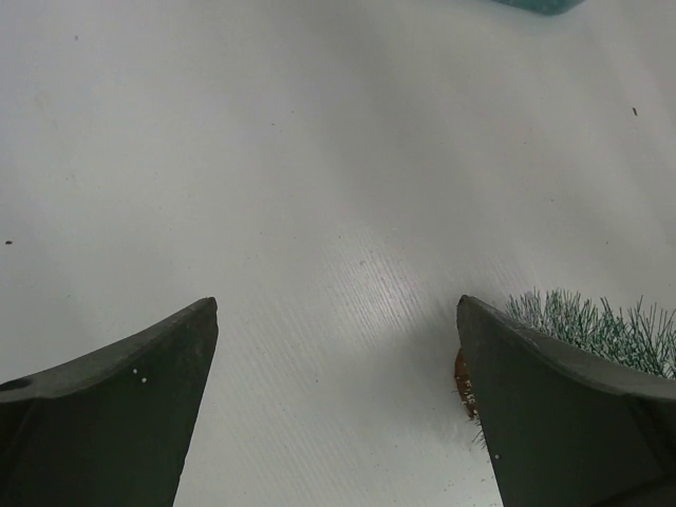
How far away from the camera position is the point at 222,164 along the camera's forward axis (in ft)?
1.048

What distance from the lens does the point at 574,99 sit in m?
0.438

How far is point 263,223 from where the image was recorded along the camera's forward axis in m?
0.323

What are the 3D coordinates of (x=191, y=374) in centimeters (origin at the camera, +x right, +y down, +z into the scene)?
(-4.5, 3.5, 12.3)

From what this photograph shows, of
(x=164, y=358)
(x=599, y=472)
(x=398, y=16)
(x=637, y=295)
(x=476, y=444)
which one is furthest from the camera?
(x=637, y=295)

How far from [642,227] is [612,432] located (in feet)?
1.563

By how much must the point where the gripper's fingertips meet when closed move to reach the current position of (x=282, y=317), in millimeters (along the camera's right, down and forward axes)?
(-44, 29, 168)

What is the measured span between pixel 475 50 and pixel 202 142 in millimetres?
283

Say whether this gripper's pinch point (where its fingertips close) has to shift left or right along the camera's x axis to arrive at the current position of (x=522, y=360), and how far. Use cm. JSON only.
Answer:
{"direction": "right", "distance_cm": 4.5}

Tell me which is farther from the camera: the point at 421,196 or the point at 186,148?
the point at 421,196

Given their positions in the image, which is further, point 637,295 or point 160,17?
point 637,295

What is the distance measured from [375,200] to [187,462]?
9.62 inches

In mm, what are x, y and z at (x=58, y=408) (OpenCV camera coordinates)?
(-45, 24, 66)

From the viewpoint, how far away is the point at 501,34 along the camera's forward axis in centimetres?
42.0

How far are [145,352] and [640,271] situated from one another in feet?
1.628

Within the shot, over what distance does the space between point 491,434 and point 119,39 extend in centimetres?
35.8

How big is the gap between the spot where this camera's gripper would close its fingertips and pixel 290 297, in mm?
176

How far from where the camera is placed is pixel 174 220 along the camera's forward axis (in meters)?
0.303

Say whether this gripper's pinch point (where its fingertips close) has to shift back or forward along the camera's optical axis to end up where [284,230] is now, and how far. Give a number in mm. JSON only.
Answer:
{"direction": "forward", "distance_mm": 177}

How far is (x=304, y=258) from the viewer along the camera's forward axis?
12.94 inches

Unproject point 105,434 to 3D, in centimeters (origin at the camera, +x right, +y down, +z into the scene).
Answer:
(-4.5, 3.4, 7.8)

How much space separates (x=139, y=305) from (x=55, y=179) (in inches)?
4.15

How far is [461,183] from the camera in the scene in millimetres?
382

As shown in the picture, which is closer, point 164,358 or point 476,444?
point 164,358

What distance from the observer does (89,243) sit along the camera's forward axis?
285 millimetres

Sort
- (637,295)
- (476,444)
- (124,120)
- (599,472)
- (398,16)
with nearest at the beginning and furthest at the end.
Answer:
1. (599,472)
2. (124,120)
3. (476,444)
4. (398,16)
5. (637,295)

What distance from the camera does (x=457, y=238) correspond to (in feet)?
1.224
